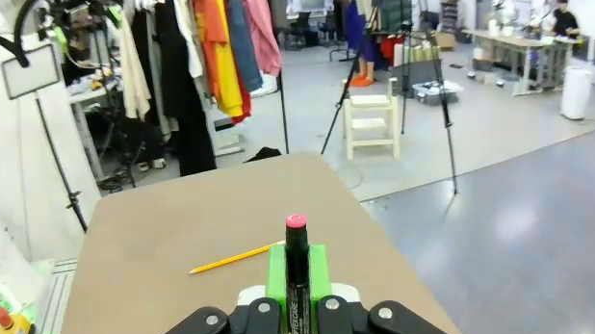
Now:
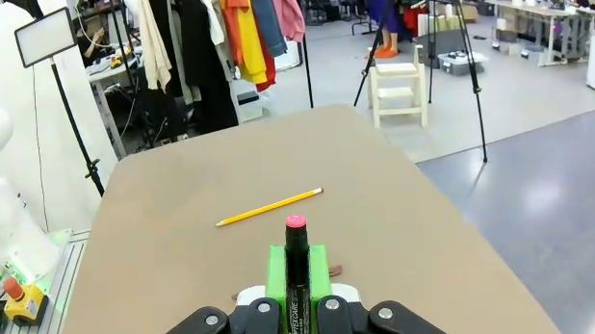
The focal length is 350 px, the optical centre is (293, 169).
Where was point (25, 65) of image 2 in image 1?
[10, 98]
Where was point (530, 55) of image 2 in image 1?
[505, 84]
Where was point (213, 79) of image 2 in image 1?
[190, 112]
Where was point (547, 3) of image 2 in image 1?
[524, 33]
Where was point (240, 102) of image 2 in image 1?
[216, 128]
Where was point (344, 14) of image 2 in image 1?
[322, 40]
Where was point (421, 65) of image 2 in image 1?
[394, 98]
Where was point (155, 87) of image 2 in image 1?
[134, 115]
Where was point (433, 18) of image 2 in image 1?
[409, 49]
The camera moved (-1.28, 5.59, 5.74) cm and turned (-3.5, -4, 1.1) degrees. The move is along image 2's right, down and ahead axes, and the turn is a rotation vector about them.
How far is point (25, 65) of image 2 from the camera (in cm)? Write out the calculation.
In image 1: (10, 98)
Lens distortion: too large to triangulate
Estimated depth ≈ 80.3 cm
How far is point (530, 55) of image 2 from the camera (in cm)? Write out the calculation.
In image 1: (505, 84)
Lens distortion: too large to triangulate
Estimated depth ≈ 385.8 cm
